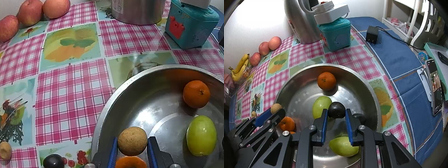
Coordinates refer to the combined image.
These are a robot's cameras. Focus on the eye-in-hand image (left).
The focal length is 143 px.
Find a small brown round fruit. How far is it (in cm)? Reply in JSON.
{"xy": [132, 141], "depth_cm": 11.1}
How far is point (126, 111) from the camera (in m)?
0.175
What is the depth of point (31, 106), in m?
0.182
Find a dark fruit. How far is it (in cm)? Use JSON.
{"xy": [53, 163], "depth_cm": 13.6}
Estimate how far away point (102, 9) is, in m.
0.306
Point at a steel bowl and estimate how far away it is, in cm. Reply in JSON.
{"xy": [128, 87], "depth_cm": 16.9}
